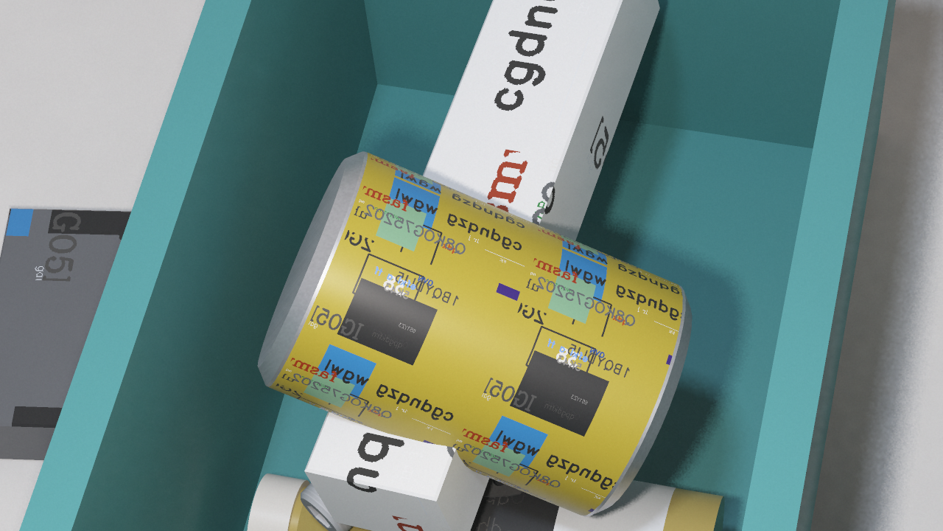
Taking 0.5 m as the threshold, is the can located at column 478, row 335 beyond it from the camera?
=> Yes.
Quick one: how much further out is the spot at pixel column 905, row 420 than the spot at pixel column 163, row 300?
=> 0.14 m.
Is the distance from the camera to the spot at pixel column 447, row 380 greater than the distance to the spot at pixel column 723, row 89?
=> No.
Camera-wise, the spot at pixel column 196, row 4 or the spot at pixel column 600, row 324, which is closer?
=> The spot at pixel column 600, row 324.
